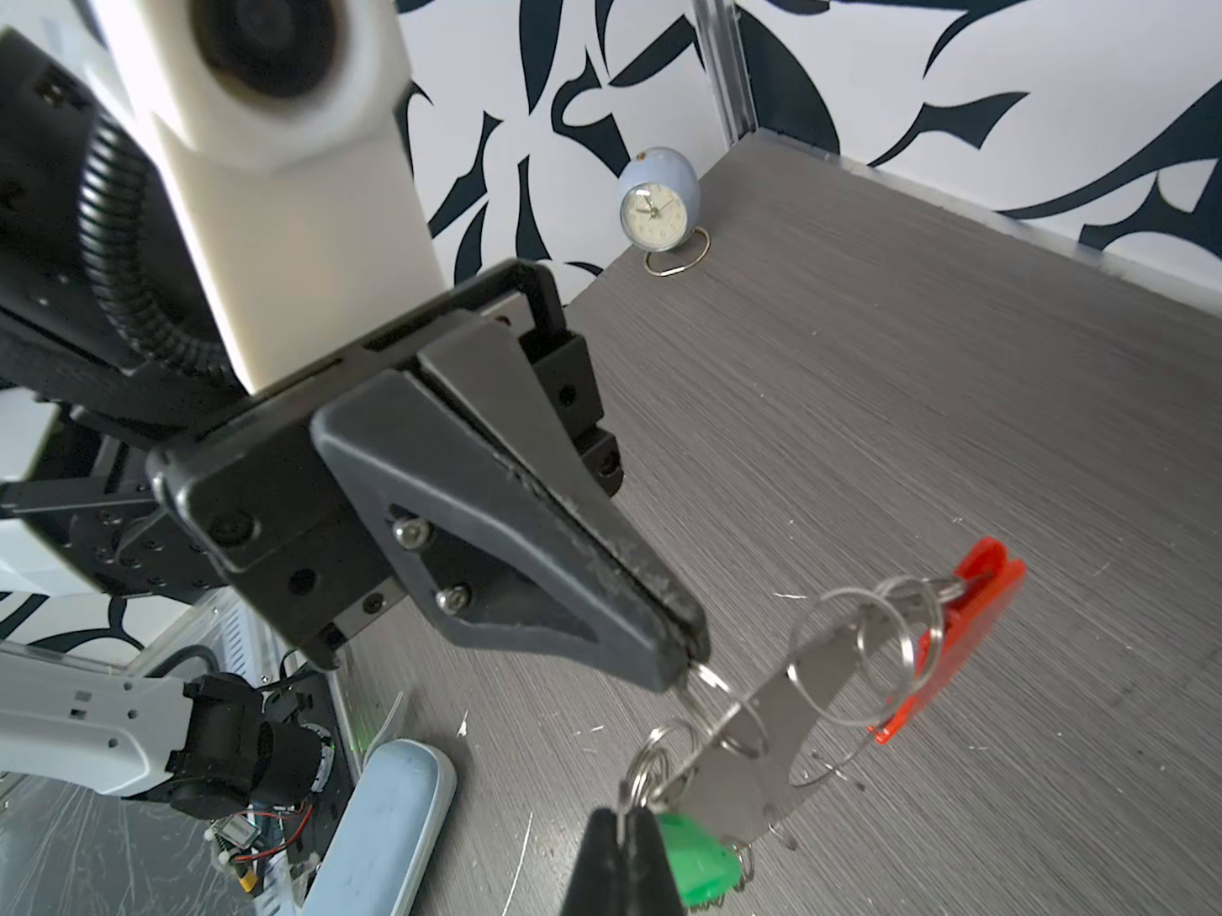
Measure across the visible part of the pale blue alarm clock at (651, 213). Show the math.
True span: about 8.4 cm
Endpoints: (619, 219), (700, 204)
Span in the image = sqrt((700 - 619)^2 + (219 - 204)^2) = 82 px
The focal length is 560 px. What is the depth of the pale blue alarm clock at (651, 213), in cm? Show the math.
Depth = focal length * true span / span in the image = 560 * 8.4 / 82 = 57.4 cm
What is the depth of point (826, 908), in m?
0.330
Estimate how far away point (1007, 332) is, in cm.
43.7
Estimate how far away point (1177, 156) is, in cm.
38.1
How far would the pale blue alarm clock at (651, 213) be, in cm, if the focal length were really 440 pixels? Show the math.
Depth = focal length * true span / span in the image = 440 * 8.4 / 82 = 45.1 cm
